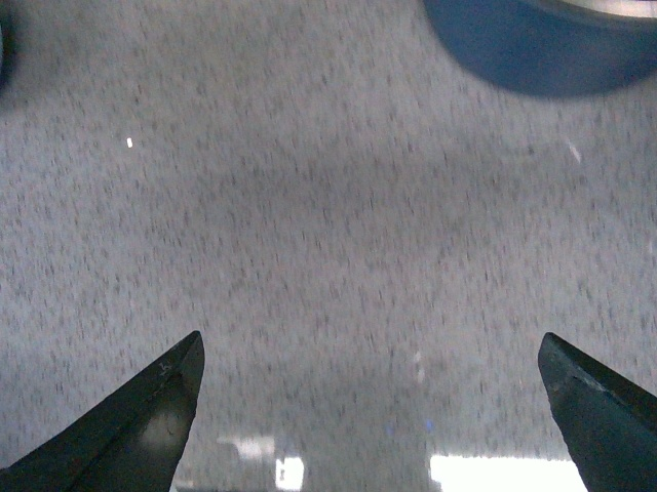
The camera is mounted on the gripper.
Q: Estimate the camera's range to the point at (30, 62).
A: Approximately 27.7 cm
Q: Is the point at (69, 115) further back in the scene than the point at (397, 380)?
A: Yes
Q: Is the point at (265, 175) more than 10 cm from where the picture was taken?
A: Yes
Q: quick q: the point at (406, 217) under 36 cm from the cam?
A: Yes
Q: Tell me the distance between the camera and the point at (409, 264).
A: Approximately 23.4 cm
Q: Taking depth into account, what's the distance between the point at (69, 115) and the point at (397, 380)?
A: Approximately 27.2 cm
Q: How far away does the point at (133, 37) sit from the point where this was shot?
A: Approximately 26.5 cm
